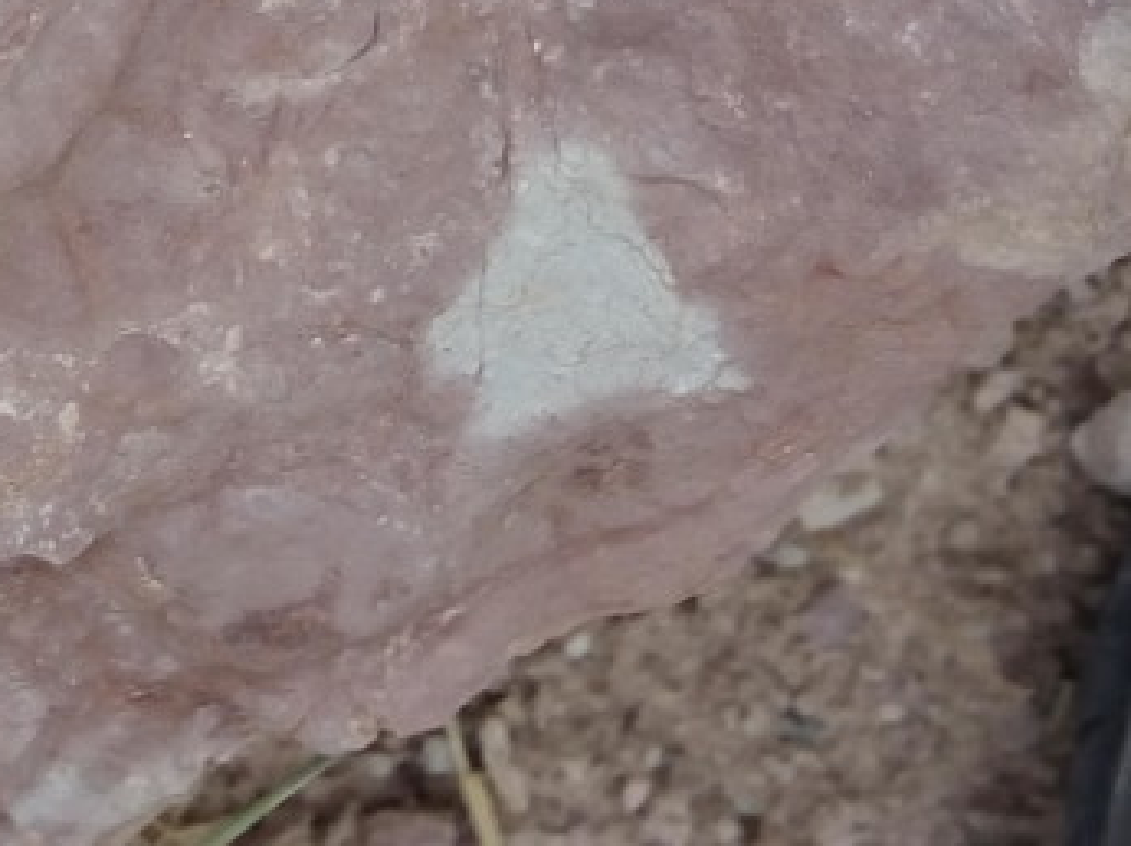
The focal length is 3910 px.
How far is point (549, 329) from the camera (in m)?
0.274
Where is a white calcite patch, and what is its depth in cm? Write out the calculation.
Location: (572, 303)
Endpoints: (499, 437), (634, 188)
Apparent size = √((634 − 499)² + (437 − 188)²) = 283 px
Physical size ≈ 2.0 cm
Depth = focal length × physical size ÷ apparent size = 3910 × 2.0 ÷ 283 = 27.6 cm
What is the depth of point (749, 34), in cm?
27.2
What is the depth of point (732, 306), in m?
0.278
